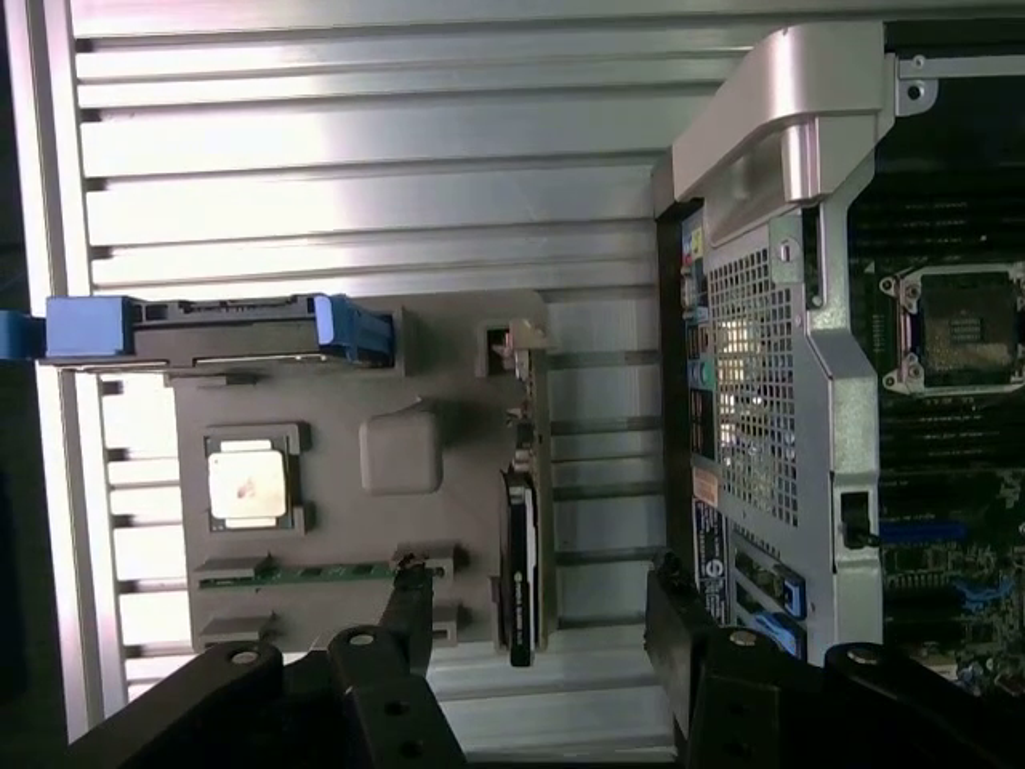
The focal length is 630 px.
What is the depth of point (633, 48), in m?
0.373
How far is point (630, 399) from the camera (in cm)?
38.0
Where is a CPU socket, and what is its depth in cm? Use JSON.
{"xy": [958, 313], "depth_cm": 36.3}
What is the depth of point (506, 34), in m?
0.371
